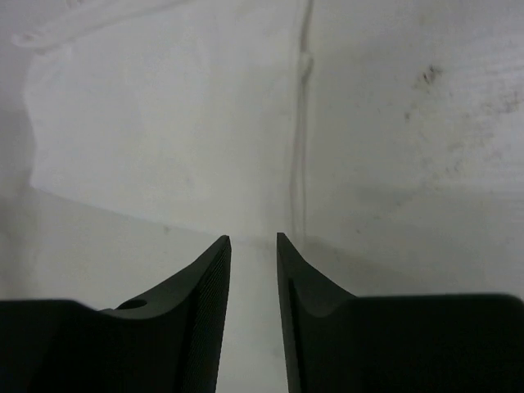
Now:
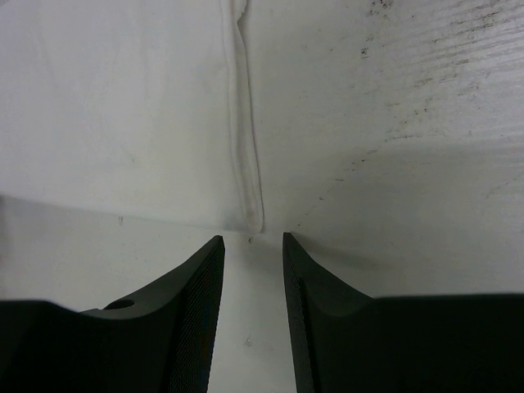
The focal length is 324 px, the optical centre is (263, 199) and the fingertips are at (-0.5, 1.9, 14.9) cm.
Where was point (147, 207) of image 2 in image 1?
[194, 219]
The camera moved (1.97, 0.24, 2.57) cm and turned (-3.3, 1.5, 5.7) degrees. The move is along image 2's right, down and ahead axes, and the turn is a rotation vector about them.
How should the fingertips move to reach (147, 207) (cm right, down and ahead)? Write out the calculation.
Same point in image 1: (194, 219)
Lens distortion: small
Without the rotation = (194, 219) rotated by (3.3, -1.5, -5.7) degrees = (187, 208)
Shift in x = 187 - 147 = 40 px
Pixels from centre = 187 - 263 = -76 px
Depth = (focal length · move right - pixels from centre · move ahead) / shift = (324 · 1.97 - (-76) · 2.57) / 40 = (638.28 - (-195.32)) / 40 = 833.6 / 40 = 20.8 cm
Right of the camera = (x - centre x) · depth / focal length = (147 - 263) · 20.8 / 324 = -7.4 cm
Down from the camera = (y - centre y) · depth / focal length = (207 - 199) · 20.8 / 324 = 0.5 cm
From the fingertips = (right, down, depth) - fingertips = (-7.4, 0.5, 20.8) - (-0.5, 1.9, 14.9) = (-6.9, -1.4, 5.9) cm
Would closing now pinch that exact spot? no
